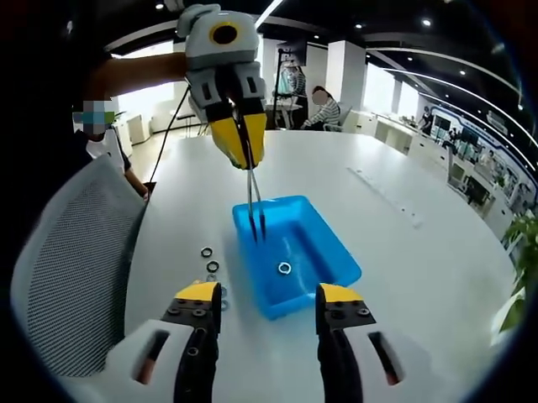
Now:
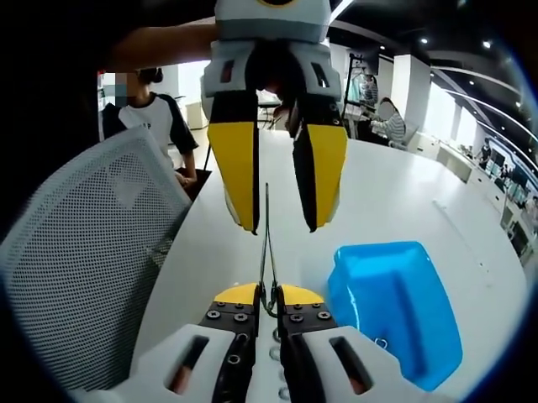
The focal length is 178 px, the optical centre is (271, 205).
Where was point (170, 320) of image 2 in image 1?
[145, 279]
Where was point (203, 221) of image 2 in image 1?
[157, 216]
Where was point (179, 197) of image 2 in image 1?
[137, 204]
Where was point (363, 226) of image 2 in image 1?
[270, 198]
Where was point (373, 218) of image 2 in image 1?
[279, 191]
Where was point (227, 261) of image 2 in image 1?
[175, 236]
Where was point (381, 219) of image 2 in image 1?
[286, 191]
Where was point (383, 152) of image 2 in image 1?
[304, 137]
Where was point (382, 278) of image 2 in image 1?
[282, 229]
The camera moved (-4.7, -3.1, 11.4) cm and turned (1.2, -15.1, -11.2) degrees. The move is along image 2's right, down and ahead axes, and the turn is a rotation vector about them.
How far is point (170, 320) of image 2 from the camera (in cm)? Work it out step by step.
Same point in image 1: (145, 279)
Lens distortion: too large to triangulate
Estimated depth: about 12.8 cm
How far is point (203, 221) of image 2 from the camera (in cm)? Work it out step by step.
Same point in image 1: (157, 216)
Lens distortion: too large to triangulate
Estimated depth: about 24.7 cm
